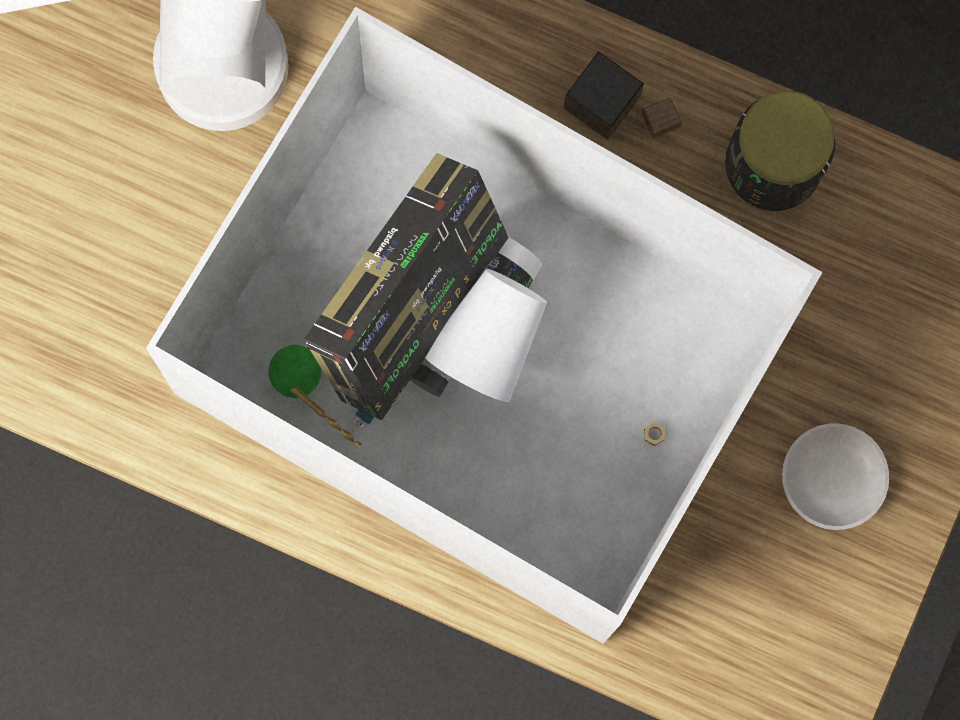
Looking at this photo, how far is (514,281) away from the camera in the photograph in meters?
2.177

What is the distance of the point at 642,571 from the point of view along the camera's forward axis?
6.717 ft

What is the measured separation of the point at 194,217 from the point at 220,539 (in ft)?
2.538

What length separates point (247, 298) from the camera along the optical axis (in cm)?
226.2

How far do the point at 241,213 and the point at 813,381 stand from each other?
0.503m

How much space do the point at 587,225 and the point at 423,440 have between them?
8.75 inches

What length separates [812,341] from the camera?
2266mm

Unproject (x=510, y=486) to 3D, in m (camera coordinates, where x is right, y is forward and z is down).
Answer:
(0.025, 2.240, 0.102)

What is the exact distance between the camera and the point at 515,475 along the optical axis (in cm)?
224.1

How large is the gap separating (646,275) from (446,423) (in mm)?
204

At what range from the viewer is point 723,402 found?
225.3 centimetres

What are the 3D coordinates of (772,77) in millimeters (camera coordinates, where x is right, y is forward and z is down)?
(323, 3076, -312)

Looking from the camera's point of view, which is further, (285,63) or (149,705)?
(149,705)

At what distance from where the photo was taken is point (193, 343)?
85.80 inches

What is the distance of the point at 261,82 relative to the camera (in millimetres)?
2179

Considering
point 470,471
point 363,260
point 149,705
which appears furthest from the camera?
point 149,705

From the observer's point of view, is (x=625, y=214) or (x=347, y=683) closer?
(x=625, y=214)
